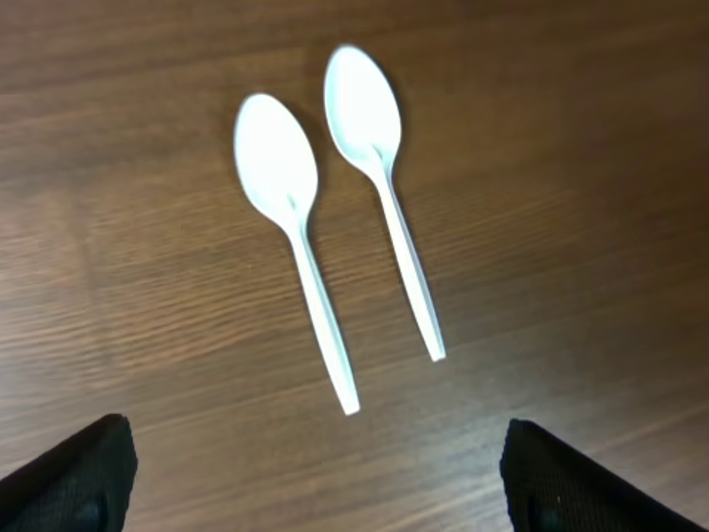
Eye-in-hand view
### Give the 3D distance separating point (x=214, y=321) and point (x=601, y=418).
A) 7.4 centimeters
B) 13.1 centimeters
C) 4.2 centimeters
D) 23.2 centimeters
D) 23.2 centimeters

### I'm trying to tell which is farther from the camera, point (x=195, y=240) or point (x=601, y=418).
A) point (x=195, y=240)
B) point (x=601, y=418)
B) point (x=601, y=418)

### Quick one: how much further out is point (x=136, y=399) than point (x=118, y=441)?
A) 9.5 centimeters
B) 14.5 centimeters
B) 14.5 centimeters

### How distant is point (x=21, y=458) from point (x=81, y=102)?
A) 133.8 centimeters
B) 34.4 centimeters
C) 67.9 centimeters
D) 17.5 centimeters
D) 17.5 centimeters

### From where this photo was taken, how far away is point (x=21, y=458)?
A) 68.5 centimeters
B) 38.6 centimeters
C) 21.8 centimeters
D) 121.6 centimeters
C) 21.8 centimeters

### Depth to point (x=214, y=321), please.
A) 38.8 centimeters
B) 23.8 centimeters
B) 23.8 centimeters

### Distance of point (x=81, y=102) from camera < 40 centimeters?
A) Yes
B) No
A) Yes

